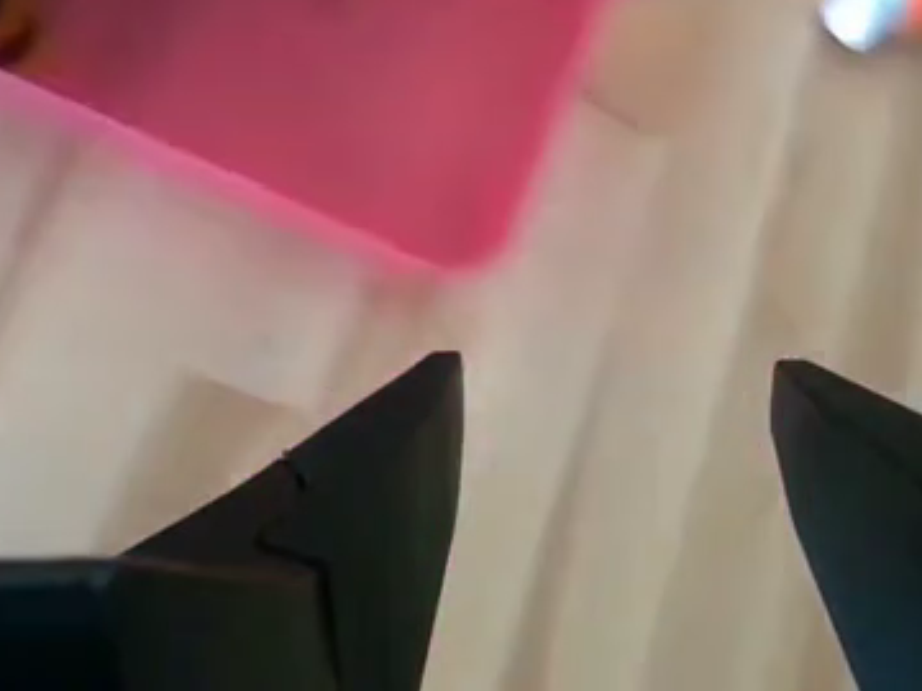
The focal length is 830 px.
How far forward is the pink tray seen at 362,62, measured from the fingertips along where the gripper points, in centimetres? A rough figure will do.
20 centimeters ahead.

left/right + up/down from the gripper's centerline to the pink tray seen at 362,62
I need it in centimetres. A rough figure will do.
The offset is 8 centimeters to the left and 2 centimeters up.

